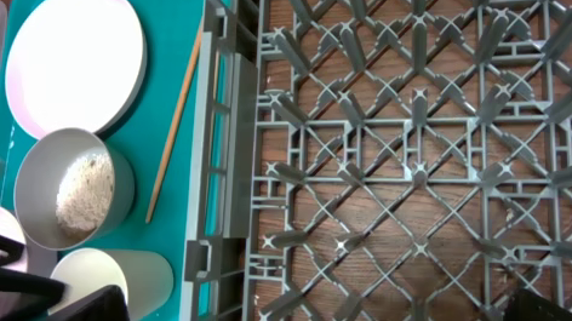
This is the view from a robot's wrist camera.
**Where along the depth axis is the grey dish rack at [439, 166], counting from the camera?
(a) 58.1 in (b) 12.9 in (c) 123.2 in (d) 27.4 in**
b

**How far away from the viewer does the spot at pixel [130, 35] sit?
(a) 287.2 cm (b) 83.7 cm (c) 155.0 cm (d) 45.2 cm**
d

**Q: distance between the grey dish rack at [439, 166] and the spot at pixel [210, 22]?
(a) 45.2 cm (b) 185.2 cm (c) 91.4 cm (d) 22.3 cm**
d

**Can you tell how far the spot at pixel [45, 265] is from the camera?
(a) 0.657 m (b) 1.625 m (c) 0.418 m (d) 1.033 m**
c

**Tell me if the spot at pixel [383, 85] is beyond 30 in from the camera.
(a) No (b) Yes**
a

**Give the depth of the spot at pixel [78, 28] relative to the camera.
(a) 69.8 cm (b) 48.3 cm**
b

